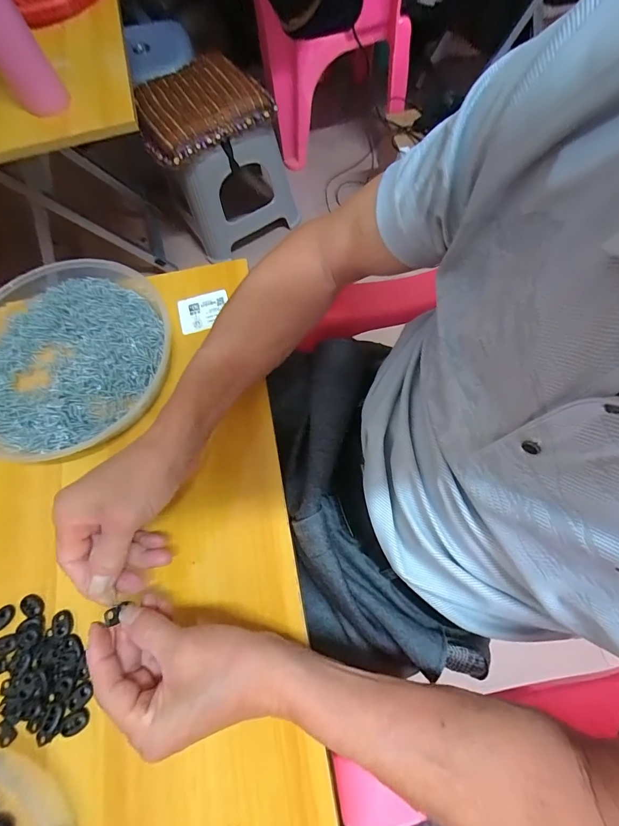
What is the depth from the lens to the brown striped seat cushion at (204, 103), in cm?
82.5
